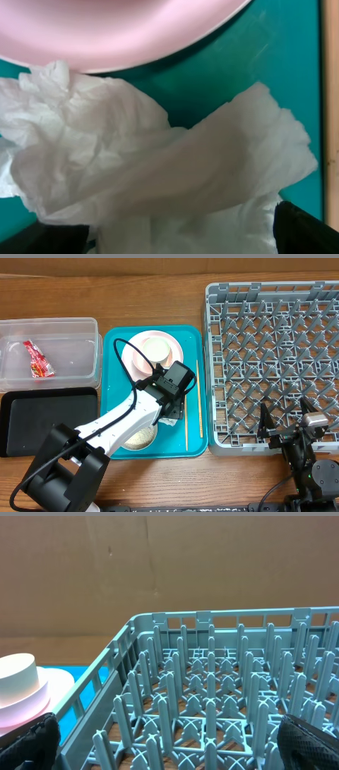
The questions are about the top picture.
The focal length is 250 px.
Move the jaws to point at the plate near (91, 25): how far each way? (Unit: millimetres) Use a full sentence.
To face the plate near (91, 25) head-on, the hand should translate 39 millimetres to the left and 64 millimetres up.

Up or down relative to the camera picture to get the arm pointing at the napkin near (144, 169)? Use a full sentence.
In the wrist camera frame, the gripper points at the napkin near (144, 169) by going up.

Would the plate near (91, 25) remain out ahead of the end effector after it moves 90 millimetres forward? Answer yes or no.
no

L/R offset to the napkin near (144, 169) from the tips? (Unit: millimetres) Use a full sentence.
The lateral offset of the napkin near (144, 169) from the gripper fingertips is 10 millimetres to the left.

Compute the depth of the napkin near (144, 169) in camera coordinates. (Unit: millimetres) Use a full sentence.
Measured from the camera, the napkin near (144, 169) is 71 millimetres away.

